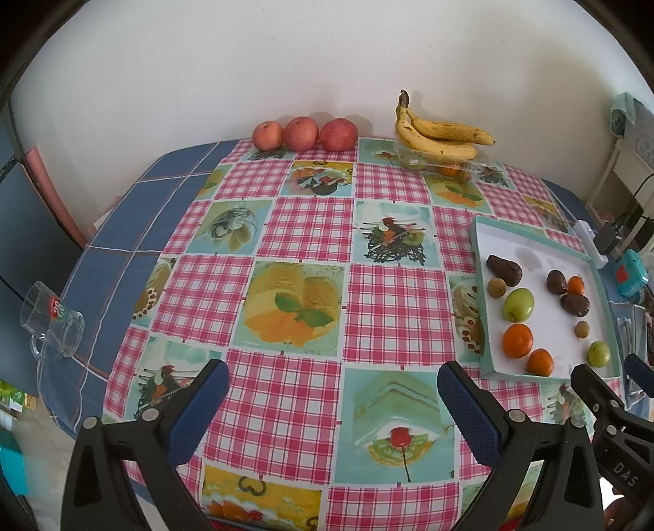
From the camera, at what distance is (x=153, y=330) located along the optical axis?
10.11 inches

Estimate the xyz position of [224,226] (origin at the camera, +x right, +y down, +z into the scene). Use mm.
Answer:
(-162, -93, 350)

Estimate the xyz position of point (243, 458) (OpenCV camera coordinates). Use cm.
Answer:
(-8.0, 15.7, 18.1)

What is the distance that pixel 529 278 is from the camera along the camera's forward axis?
0.28m

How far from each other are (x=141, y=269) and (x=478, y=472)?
1.673ft

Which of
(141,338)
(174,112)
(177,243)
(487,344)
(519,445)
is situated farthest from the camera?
(174,112)

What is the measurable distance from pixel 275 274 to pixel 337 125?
0.34 meters

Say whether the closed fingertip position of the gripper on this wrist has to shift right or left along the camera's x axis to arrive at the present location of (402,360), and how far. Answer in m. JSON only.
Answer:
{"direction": "right", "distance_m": 0.073}

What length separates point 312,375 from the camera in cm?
23.2

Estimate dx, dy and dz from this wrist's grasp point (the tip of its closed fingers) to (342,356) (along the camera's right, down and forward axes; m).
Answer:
(0.012, 0.034, 0.113)

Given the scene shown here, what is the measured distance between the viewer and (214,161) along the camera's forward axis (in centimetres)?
46.9

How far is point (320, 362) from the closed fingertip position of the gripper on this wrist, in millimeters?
116

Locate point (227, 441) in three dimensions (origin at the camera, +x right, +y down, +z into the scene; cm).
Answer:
(-9.7, 14.5, 18.9)

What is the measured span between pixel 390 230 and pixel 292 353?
21.1 cm

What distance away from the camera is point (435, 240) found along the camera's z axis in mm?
327

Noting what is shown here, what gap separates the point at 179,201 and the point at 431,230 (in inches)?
17.64

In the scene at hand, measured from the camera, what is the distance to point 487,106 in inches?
14.56

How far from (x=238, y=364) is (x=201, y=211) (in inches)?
10.88

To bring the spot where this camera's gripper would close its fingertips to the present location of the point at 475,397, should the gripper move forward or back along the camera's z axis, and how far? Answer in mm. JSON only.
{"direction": "back", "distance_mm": 58}

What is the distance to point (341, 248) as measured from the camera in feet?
1.05

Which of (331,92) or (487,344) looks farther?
(331,92)

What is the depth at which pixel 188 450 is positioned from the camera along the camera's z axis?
6.3cm

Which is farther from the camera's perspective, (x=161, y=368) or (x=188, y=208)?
(x=188, y=208)

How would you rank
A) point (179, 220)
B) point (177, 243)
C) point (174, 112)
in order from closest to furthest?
point (177, 243) < point (179, 220) < point (174, 112)

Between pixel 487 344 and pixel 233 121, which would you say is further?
pixel 233 121

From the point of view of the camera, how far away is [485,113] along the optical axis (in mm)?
386

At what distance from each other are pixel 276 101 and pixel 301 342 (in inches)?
20.90
